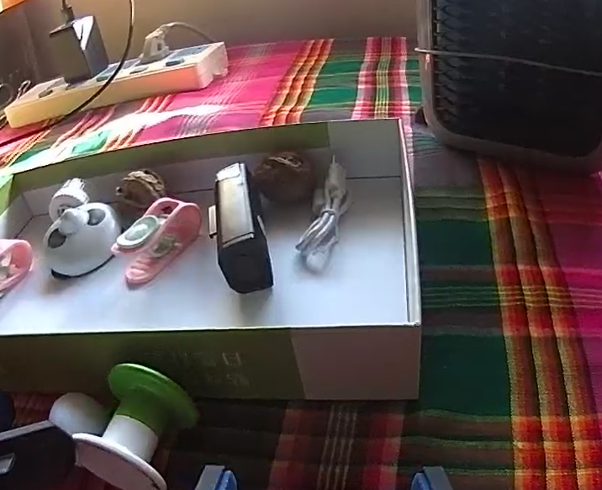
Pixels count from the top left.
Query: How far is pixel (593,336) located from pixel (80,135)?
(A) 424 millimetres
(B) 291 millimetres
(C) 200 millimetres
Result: (A) 424 millimetres
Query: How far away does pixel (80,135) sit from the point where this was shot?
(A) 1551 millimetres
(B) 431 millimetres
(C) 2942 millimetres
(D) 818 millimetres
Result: (B) 431 millimetres
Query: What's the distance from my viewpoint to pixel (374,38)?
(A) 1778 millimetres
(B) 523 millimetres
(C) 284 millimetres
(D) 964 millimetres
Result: (B) 523 millimetres
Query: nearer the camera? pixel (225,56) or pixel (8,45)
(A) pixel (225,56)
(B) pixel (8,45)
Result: (A) pixel (225,56)
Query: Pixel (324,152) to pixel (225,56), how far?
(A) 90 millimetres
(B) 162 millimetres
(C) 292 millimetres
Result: (C) 292 millimetres
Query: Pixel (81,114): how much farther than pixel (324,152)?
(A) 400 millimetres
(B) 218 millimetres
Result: (B) 218 millimetres
